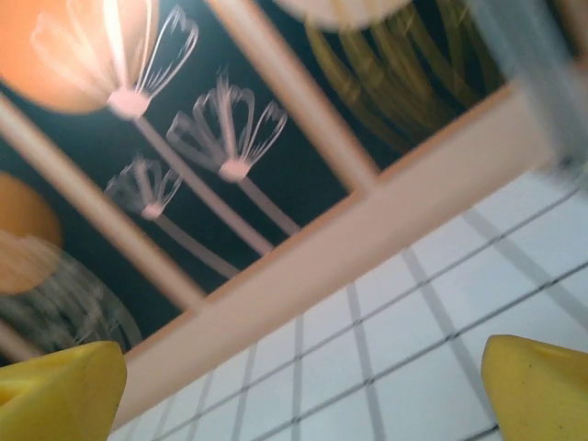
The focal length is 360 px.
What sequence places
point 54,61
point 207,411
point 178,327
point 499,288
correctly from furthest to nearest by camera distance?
point 178,327 → point 207,411 → point 54,61 → point 499,288

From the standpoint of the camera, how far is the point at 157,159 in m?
0.53

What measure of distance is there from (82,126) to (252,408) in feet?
1.52

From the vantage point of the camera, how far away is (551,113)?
0.46 m

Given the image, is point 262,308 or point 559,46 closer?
point 559,46

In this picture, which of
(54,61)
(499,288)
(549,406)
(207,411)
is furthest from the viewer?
(207,411)

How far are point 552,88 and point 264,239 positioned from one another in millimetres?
430

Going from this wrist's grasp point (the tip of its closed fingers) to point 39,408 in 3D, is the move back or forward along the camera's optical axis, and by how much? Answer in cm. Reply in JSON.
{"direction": "back", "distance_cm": 2.8}

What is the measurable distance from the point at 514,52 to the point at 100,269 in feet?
2.24

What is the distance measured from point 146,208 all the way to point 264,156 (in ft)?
0.67

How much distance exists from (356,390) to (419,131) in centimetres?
34.1

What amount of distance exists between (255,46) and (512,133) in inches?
14.26

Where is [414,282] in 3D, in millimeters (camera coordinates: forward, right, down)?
(466, 156, 75)

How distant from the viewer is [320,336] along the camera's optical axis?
512mm

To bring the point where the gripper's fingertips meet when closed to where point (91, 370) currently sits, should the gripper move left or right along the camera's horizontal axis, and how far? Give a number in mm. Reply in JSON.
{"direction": "left", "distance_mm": 47}

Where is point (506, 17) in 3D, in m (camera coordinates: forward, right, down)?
(0.420, 0.249, -0.241)

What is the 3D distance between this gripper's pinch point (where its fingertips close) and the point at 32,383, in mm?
58

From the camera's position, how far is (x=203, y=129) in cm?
51.0

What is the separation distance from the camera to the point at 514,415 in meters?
0.08

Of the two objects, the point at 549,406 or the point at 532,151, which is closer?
the point at 549,406

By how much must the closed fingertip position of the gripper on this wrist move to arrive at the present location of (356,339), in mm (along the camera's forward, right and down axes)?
(362, 76, 110)

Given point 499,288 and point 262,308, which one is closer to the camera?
point 499,288

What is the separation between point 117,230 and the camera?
22.79 inches

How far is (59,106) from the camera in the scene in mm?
509

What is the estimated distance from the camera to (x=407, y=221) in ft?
1.77

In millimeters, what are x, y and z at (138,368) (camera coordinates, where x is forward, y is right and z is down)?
(683, -295, 274)

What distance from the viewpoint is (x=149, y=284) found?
61.5cm
